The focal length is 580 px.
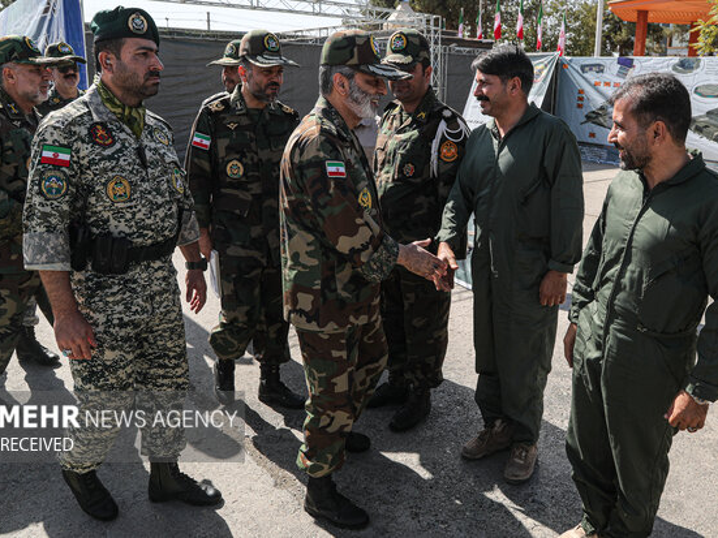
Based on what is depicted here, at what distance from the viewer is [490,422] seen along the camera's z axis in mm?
3134

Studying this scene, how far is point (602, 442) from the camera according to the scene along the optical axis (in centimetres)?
229

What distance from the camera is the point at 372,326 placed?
2803mm

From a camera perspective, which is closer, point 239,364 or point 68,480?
point 68,480

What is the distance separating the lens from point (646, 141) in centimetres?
196

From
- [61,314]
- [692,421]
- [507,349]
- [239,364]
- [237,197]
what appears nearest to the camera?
[692,421]

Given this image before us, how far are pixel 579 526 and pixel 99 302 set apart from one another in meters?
2.23

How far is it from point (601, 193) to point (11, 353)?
10020 millimetres

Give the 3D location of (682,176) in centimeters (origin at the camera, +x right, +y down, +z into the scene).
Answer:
(108, -31, 192)

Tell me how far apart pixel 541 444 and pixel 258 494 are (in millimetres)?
1579

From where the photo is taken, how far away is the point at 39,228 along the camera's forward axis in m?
2.24

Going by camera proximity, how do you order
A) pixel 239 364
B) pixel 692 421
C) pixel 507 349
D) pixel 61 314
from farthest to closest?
1. pixel 239 364
2. pixel 507 349
3. pixel 61 314
4. pixel 692 421

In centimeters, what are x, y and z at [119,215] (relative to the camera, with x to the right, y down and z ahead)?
(-99, -22, 240)

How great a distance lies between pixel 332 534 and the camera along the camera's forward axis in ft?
8.41

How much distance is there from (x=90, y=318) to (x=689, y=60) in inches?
527

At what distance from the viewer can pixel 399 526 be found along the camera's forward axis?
261 cm

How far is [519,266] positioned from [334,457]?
125 cm

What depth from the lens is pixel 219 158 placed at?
3.53m

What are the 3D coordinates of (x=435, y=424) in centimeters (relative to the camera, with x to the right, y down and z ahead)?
(46, 94, 349)

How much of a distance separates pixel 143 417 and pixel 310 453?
2.66 feet

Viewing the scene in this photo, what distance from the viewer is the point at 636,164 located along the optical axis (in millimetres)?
2009

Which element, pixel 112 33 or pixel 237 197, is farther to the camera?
pixel 237 197

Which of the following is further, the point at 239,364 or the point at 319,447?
the point at 239,364
